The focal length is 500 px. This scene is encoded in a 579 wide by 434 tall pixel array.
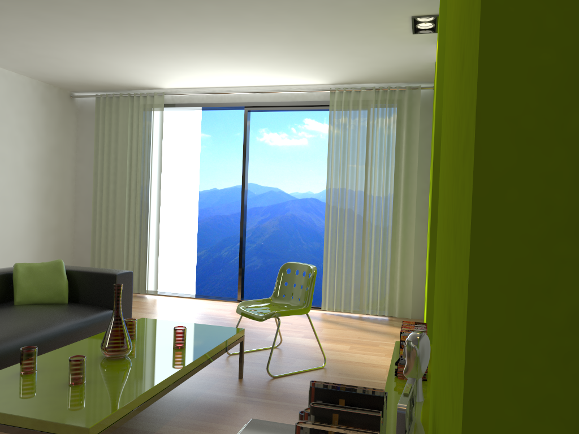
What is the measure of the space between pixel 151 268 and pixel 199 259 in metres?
5.84

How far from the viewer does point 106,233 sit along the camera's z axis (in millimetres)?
6589

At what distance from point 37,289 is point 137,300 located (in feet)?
7.35

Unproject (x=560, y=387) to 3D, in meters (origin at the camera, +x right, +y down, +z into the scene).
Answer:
(0.22, 0.14, 0.40)

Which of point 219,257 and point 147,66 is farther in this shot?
point 219,257

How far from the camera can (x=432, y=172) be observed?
321 centimetres

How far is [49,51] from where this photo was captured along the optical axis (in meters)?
4.89

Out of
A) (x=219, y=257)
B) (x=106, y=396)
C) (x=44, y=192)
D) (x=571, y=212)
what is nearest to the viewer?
(x=571, y=212)

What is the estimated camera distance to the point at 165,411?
289 cm

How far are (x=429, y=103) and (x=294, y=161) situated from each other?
22.6 ft

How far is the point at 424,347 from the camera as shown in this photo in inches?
85.3

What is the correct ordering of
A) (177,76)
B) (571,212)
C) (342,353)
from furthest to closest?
(177,76), (342,353), (571,212)

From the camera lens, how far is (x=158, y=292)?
664 cm

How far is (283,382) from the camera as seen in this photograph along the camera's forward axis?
344cm

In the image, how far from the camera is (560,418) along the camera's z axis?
1.32ft

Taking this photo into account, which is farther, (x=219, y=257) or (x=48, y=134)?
(x=219, y=257)

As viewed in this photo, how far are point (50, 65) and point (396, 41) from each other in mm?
3664

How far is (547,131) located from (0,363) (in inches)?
127

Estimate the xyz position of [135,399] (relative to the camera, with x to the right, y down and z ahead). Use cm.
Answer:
(-67, 79, 218)

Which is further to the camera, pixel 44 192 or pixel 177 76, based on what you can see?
pixel 44 192

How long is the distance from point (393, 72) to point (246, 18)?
1926 mm

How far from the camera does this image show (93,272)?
13.4 ft

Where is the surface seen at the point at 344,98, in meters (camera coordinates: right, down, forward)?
(0.63, -1.35, 5.72)
